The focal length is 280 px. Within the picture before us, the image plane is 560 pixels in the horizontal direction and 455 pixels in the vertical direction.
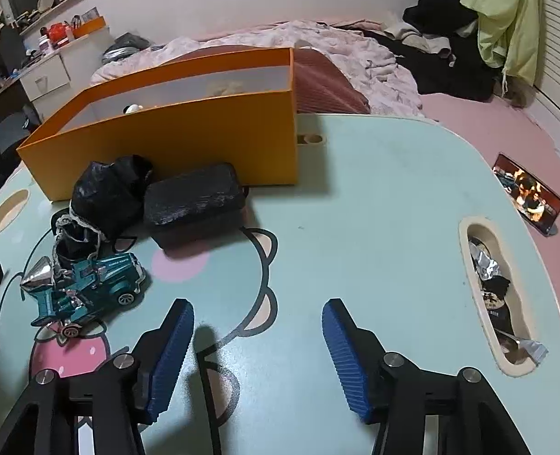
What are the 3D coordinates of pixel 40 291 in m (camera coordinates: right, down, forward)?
(-0.135, 0.036, 0.113)

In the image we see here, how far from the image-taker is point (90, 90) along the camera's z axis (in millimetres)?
235

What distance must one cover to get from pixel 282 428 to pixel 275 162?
142mm

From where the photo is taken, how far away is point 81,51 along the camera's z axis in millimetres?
892

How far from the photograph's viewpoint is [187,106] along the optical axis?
13.9 centimetres

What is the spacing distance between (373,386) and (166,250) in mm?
133

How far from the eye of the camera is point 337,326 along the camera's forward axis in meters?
0.096

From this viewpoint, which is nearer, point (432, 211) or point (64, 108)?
point (432, 211)

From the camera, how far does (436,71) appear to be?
27.53 inches

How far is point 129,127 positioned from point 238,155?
72mm

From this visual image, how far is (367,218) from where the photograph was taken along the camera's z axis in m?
0.161

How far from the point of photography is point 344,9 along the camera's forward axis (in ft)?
3.151

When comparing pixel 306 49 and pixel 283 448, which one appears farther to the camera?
pixel 306 49

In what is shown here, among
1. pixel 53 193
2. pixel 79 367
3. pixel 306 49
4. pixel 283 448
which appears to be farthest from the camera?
pixel 306 49

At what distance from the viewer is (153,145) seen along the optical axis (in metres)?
0.159

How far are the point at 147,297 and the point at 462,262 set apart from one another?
175 millimetres

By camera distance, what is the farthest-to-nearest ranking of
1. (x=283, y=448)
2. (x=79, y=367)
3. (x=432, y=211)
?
(x=432, y=211)
(x=79, y=367)
(x=283, y=448)

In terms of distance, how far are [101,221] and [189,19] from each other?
54.42 inches

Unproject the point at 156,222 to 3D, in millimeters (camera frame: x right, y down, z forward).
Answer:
(-65, -3, 139)

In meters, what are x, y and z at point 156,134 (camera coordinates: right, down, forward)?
(-0.074, -0.057, 0.152)

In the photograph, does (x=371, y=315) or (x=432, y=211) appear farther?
(x=432, y=211)

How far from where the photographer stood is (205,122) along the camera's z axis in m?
0.147
